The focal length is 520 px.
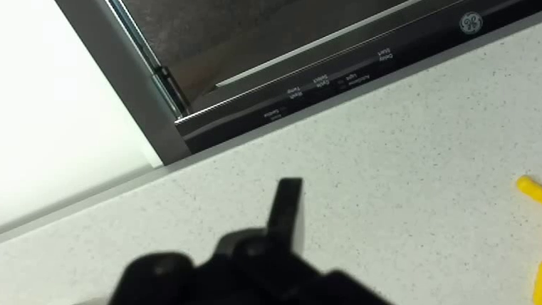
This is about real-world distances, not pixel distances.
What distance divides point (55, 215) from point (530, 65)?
1.642 feet

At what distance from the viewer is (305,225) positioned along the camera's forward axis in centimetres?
52.9

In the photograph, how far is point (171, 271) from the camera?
111 mm

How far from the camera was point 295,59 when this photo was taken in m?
0.604

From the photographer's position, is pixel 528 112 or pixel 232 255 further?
pixel 528 112

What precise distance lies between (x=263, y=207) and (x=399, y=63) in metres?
0.195

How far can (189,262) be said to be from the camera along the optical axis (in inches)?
4.52

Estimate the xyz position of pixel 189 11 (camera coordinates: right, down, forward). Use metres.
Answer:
(-0.210, -0.373, 1.399)

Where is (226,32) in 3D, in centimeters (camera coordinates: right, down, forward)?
(-11.5, -32.0, 140.7)

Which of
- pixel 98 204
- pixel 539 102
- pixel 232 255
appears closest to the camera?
pixel 232 255

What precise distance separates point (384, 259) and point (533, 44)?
10.05 inches

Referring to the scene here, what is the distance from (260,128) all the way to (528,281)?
31.7 centimetres

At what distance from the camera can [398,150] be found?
1.562 ft

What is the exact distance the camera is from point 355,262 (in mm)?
539

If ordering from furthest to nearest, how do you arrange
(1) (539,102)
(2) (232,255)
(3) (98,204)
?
(3) (98,204) > (1) (539,102) > (2) (232,255)

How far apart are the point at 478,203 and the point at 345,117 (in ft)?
0.511

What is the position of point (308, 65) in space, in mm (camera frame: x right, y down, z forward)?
(39, -91, 541)

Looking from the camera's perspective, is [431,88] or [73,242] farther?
[73,242]

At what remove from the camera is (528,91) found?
0.430 meters

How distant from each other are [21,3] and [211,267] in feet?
2.048

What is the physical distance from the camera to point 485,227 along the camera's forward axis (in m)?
0.495

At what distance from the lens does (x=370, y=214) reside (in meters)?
0.511

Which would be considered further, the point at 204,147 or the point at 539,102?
the point at 204,147
